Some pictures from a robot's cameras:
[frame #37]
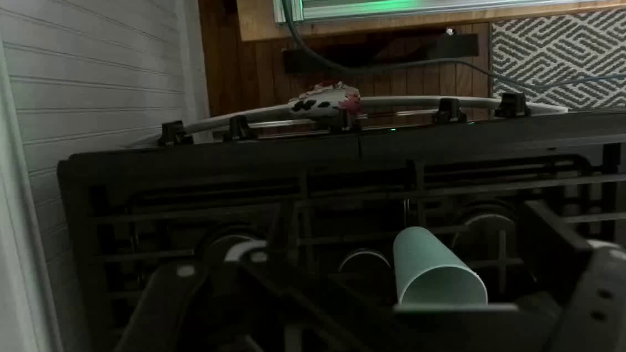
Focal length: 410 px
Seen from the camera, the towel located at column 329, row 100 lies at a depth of 54.1 centimeters.
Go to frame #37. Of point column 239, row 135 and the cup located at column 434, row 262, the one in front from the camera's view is the cup located at column 434, row 262.
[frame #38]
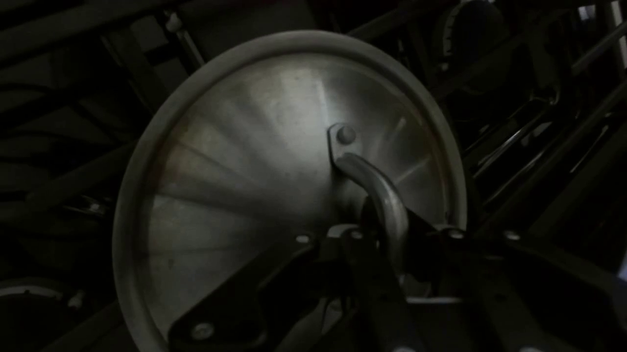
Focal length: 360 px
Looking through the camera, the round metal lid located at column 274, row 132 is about 15.9 centimeters away.
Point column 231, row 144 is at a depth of 15.2 centimeters.
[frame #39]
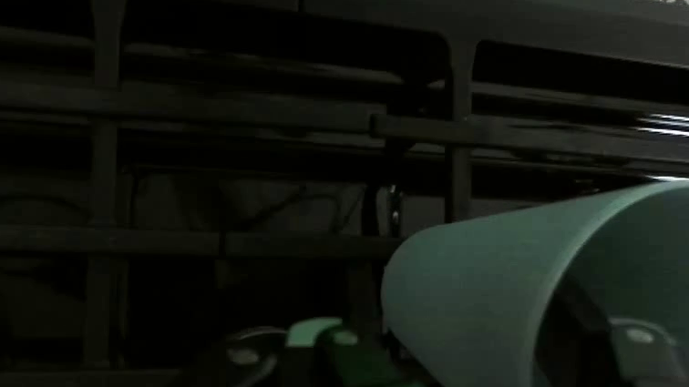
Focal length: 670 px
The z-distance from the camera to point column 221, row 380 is 10.9 centimeters.
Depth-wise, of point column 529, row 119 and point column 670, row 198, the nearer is point column 670, row 198.
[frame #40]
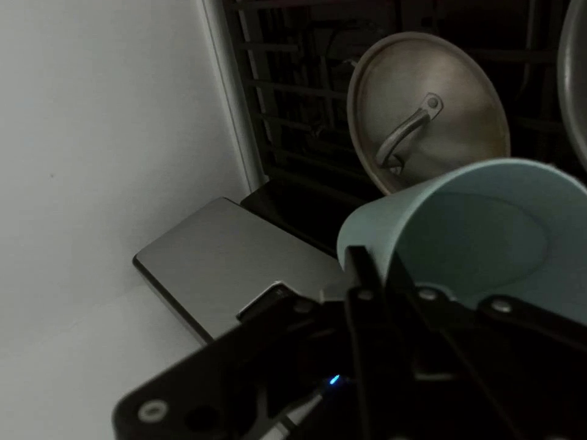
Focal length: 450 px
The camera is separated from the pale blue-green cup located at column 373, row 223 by 17.5 centimeters.
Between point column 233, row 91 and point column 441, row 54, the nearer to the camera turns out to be point column 441, row 54.
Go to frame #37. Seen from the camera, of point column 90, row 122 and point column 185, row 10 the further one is point column 185, row 10.
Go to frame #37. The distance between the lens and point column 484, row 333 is 8.8 centimeters.
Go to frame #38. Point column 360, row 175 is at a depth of 15.8 centimeters.
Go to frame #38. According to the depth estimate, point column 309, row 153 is 16.7 centimeters from the camera.
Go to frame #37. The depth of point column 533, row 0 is 53.6 centimeters.
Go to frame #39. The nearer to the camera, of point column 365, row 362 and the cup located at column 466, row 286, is point column 365, row 362.
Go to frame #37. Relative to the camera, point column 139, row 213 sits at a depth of 55.6 centimeters.
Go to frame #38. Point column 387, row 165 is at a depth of 18.9 centimeters.
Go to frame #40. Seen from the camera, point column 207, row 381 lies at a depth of 9.2 centimeters.
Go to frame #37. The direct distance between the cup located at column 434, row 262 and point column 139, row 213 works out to 38.7 centimeters.
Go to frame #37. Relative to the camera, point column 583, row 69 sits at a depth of 139.9 centimeters.
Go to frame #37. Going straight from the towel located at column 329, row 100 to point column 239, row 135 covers 13.2 centimeters.
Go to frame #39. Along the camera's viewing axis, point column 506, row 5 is 30.7 centimeters out.
